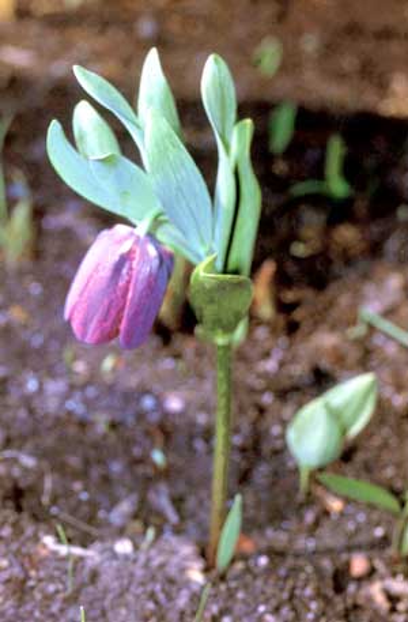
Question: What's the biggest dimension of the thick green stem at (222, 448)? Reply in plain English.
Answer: Around 6.9 cm long.

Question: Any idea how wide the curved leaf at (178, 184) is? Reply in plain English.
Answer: I'd estimate 1.3 cm.

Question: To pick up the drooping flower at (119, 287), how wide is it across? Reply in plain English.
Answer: 2.5 cm, roughly.

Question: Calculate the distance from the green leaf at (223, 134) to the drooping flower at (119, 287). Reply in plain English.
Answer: Close to 5.6 cm.

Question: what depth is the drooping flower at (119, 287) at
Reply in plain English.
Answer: Depth: 48.0 cm.

